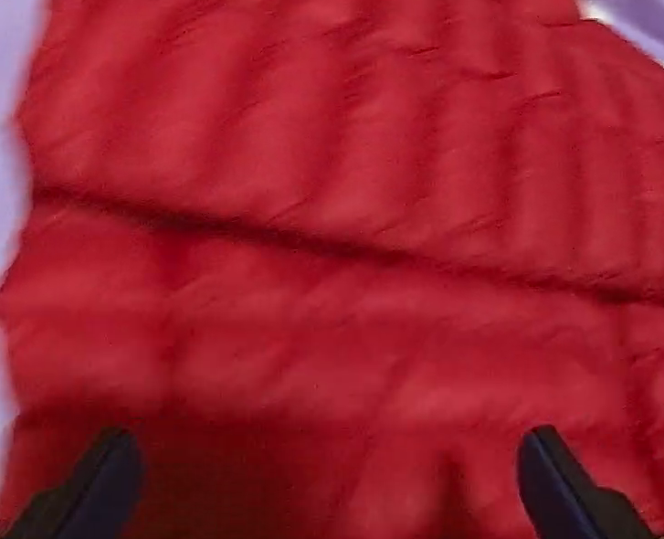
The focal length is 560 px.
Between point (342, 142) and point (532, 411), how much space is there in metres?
0.100

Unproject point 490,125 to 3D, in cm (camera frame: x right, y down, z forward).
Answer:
(6.0, -5.5, 20.3)

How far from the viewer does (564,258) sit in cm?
17.9

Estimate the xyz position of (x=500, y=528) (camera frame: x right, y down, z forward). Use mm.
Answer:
(43, 65, 126)

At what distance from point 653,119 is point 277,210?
0.743 feet

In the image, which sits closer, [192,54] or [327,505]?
[327,505]

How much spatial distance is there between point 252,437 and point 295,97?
10.8 centimetres

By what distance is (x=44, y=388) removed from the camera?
0.118m

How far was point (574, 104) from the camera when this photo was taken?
0.239m

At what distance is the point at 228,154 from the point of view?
0.157 m

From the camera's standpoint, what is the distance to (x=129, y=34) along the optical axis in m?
0.164

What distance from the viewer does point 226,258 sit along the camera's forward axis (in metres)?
0.147

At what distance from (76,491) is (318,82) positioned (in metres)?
0.149

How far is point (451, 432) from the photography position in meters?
0.137

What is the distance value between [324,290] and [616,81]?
8.85 inches

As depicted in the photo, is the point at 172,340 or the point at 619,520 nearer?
the point at 619,520

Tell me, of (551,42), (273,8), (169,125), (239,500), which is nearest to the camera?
(239,500)

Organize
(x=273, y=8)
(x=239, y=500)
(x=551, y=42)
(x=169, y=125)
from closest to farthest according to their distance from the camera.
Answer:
1. (x=239, y=500)
2. (x=169, y=125)
3. (x=273, y=8)
4. (x=551, y=42)

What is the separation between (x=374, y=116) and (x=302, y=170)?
39 mm

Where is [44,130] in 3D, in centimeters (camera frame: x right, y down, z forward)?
(-8.0, -3.9, 13.8)

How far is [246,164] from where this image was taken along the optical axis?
0.517 ft

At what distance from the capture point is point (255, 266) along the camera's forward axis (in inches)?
5.85

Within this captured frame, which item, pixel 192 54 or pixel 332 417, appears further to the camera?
pixel 192 54
